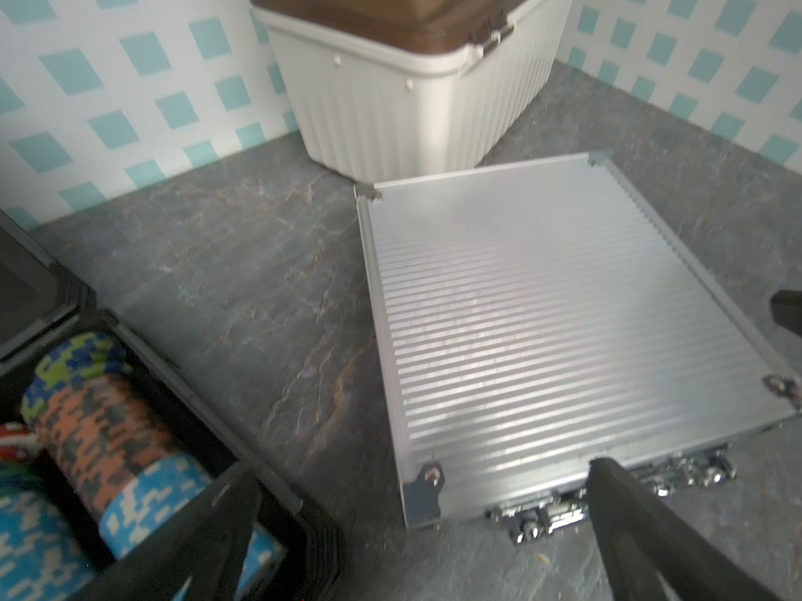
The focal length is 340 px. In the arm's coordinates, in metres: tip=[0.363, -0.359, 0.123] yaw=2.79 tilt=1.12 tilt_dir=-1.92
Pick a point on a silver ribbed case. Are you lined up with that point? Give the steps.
Silver ribbed case: pixel (565, 341)
Where the gripper would land if it went straight down: (422, 509)
Offset right in the picture ≈ 0.079 m
Offset up in the picture ≈ 0.075 m
Picture right, in the arm's axes = (cos(yaw), sin(yaw)) = (cos(2.79), sin(2.79)) = (-0.939, 0.344)
Picture up, in the arm's axes = (-sin(yaw), cos(yaw)) = (-0.344, -0.939)
Move = offset right × picture right + offset up × picture up = 0.079 × (-0.939, 0.344) + 0.075 × (-0.344, -0.939) = (-0.100, -0.043) m
New position = tip + move = (0.363, -0.359) + (-0.100, -0.043) = (0.263, -0.402) m
Length of the move = √((-0.100)² + (-0.043)²) = 0.109 m
Lined up (within 0.02 m)? 0.109 ≥ 0.02, so no
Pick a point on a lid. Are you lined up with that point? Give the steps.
Lid: pixel (421, 26)
Where the gripper would land if it went straight down: (422, 509)
Offset right in the picture ≈ 0.001 m
Offset up in the picture ≈ 0.224 m
Picture right, in the arm's axes = (cos(yaw), sin(yaw)) = (cos(2.79), sin(2.79)) = (-0.939, 0.344)
Picture up, in the arm's axes = (-sin(yaw), cos(yaw)) = (-0.344, -0.939)
Move = offset right × picture right + offset up × picture up = 0.001 × (-0.939, 0.344) + 0.224 × (-0.344, -0.939) = (-0.078, -0.210) m
New position = tip + move = (0.363, -0.359) + (-0.078, -0.210) = (0.285, -0.569) m
Length of the move = √((-0.078)² + (-0.210)²) = 0.224 m
Lined up (within 0.02 m)? 0.224 ≥ 0.02, so no
